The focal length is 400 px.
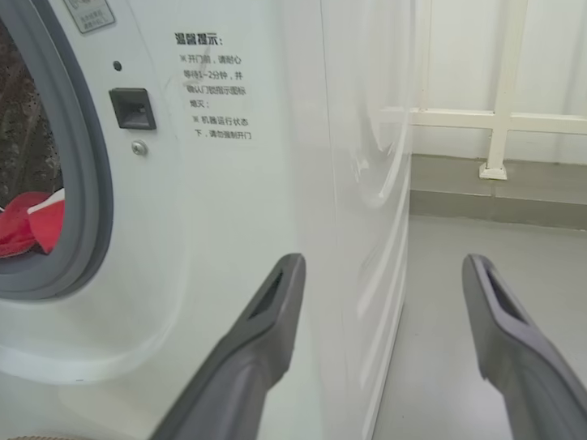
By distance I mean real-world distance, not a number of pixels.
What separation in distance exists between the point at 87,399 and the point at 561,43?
1.073 meters

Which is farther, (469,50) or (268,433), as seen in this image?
(469,50)

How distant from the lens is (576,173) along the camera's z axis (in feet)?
3.065

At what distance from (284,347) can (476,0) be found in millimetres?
994

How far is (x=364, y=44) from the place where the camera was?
265mm

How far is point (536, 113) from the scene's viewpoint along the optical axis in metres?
0.908

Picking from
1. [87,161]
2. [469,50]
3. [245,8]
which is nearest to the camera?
[245,8]

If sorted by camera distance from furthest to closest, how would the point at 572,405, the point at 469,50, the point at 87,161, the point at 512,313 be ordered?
the point at 469,50, the point at 87,161, the point at 512,313, the point at 572,405

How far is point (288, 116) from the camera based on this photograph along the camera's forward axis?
0.175 m

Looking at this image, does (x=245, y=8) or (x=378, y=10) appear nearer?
(x=245, y=8)

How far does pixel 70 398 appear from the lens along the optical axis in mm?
386

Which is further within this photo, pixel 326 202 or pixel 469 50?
pixel 469 50

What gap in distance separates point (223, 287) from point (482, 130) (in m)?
0.931

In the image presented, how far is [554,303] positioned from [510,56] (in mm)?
542

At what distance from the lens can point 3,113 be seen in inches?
23.05

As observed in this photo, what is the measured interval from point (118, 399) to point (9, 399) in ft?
0.531

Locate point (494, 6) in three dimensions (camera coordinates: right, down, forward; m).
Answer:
(0.451, -0.489, 0.807)

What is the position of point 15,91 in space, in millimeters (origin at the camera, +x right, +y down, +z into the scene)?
(-379, -179, 599)

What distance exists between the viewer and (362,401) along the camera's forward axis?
0.407 metres

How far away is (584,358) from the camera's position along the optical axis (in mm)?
566

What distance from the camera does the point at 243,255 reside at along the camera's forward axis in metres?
0.223

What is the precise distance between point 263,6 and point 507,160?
106.2 cm

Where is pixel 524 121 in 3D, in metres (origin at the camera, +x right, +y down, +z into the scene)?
(0.551, -0.238, 0.861)
